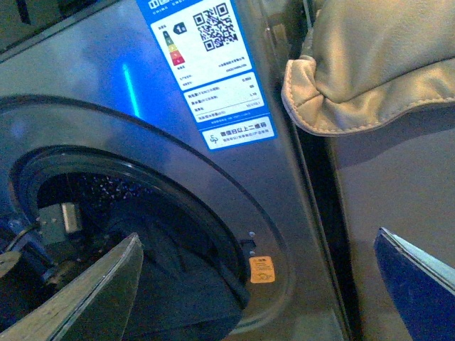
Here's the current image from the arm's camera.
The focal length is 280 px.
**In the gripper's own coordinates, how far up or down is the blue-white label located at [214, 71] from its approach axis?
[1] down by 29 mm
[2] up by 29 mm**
[2]

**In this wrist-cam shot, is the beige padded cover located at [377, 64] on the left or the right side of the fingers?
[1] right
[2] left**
[1]

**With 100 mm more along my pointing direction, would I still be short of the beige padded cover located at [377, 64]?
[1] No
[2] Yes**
[2]

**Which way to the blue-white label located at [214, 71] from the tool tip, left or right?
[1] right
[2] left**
[2]

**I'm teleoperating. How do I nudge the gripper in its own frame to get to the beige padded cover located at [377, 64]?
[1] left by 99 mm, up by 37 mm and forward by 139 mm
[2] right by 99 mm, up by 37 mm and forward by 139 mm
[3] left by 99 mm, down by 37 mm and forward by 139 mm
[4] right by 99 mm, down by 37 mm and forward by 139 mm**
[2]

